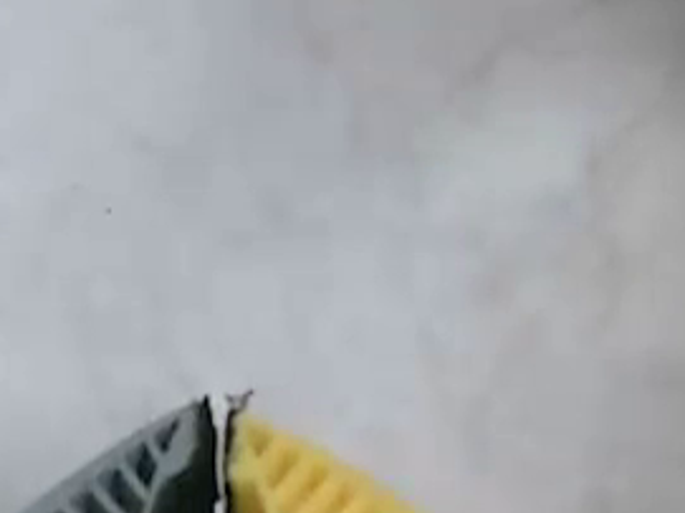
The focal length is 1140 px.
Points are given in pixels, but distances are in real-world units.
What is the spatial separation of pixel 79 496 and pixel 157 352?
0.219 feet

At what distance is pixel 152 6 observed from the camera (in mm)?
210

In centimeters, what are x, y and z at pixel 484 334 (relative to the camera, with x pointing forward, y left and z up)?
(18.0, -2.2, -1.2)

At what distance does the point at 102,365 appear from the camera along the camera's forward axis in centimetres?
18.2

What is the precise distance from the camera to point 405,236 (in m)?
0.188

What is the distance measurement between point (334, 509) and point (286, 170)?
8.6 cm

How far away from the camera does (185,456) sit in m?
0.125

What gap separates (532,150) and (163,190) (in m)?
0.063

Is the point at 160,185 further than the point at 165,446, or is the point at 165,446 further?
the point at 160,185

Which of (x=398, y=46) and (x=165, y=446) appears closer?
(x=165, y=446)

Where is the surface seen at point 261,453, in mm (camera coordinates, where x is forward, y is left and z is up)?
(129, 9, -22)

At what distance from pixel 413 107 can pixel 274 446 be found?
84mm

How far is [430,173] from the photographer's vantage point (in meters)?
0.192

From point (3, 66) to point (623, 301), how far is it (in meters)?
0.117

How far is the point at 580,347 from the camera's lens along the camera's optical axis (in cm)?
17.8

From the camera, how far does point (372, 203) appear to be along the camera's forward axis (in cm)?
19.0

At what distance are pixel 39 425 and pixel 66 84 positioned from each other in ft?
0.208

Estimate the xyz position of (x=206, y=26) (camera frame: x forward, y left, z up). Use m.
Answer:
(0.207, 0.025, 0.042)

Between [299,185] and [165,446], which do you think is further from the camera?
[299,185]

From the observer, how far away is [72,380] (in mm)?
181

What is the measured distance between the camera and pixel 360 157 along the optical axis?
0.637 feet
